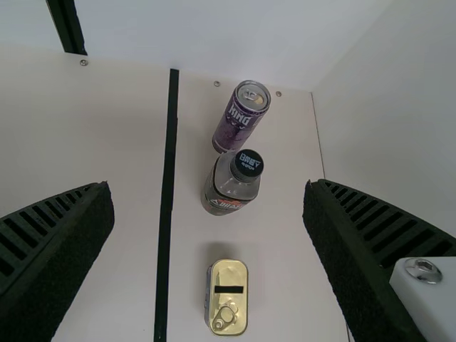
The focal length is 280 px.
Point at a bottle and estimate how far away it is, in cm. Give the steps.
Pixel: (231, 187)
Edge pixels: (209, 174), (258, 190)
Apparent size = sqrt((258 - 209)**2 + (190 - 174)**2) = 52 px
Real size ~ 7.1 cm
Depth = focal length * real size / apparent size = 280 * 7.1 / 52 = 38.2 cm
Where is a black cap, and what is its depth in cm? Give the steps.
Pixel: (247, 167)
Edge pixels: (235, 177), (258, 154)
Apparent size = sqrt((258 - 235)**2 + (177 - 154)**2) = 33 px
Real size ~ 4.1 cm
Depth = focal length * real size / apparent size = 280 * 4.1 / 33 = 34.8 cm
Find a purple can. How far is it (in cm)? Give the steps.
Pixel: (249, 102)
Edge pixels: (225, 111), (256, 125)
Apparent size = sqrt((256 - 225)**2 + (125 - 111)**2) = 34 px
Real size ~ 5.2 cm
Depth = focal length * real size / apparent size = 280 * 5.2 / 34 = 42.8 cm
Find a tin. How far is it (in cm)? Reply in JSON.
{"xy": [226, 277], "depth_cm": 40.6}
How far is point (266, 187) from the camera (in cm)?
52.9
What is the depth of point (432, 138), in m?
0.363
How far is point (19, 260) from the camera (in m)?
0.068
